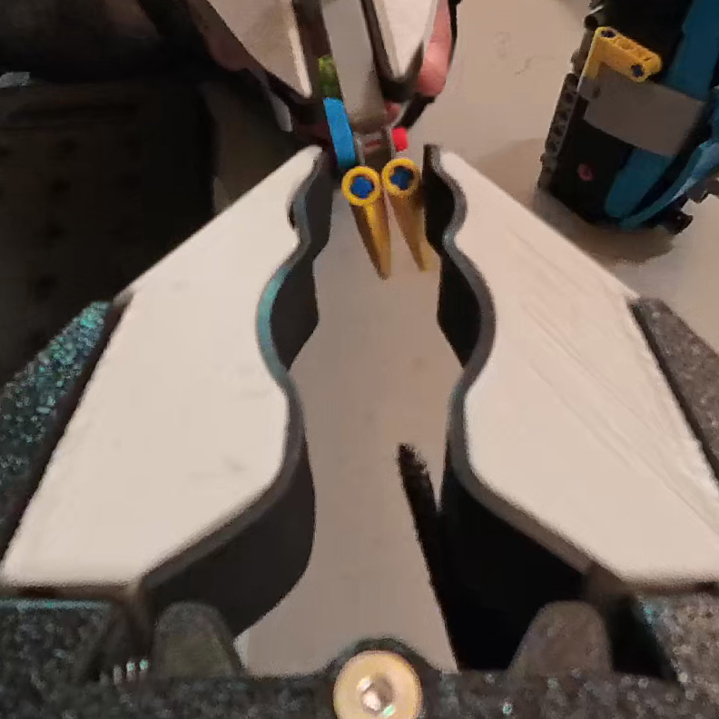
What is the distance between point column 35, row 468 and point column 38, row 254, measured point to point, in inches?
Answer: 7.2
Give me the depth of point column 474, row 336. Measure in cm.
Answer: 10.1
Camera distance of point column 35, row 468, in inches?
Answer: 3.0
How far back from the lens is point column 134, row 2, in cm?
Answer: 28.5
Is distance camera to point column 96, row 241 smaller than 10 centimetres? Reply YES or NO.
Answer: NO
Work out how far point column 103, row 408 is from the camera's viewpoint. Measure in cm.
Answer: 8.3
